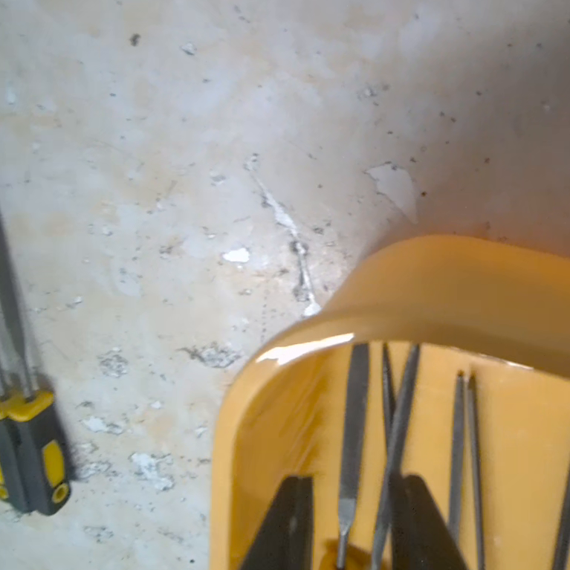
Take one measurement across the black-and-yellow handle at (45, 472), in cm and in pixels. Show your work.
Actual span: about 5.8 cm
Endpoints: (29, 399), (54, 513)
Span in pixels = sqrt((54 - 29)^2 + (513 - 399)^2) = 117 px
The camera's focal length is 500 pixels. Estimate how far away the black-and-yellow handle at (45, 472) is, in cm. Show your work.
Distance = focal length * actual span / span in pixels = 500 * 5.8 / 117 = 24.8 cm
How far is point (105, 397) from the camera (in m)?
0.23
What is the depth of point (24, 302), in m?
0.22
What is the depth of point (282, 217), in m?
0.17
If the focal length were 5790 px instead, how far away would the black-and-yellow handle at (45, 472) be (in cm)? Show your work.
Distance = focal length * actual span / span in pixels = 5790 * 5.8 / 117 = 287.0 cm
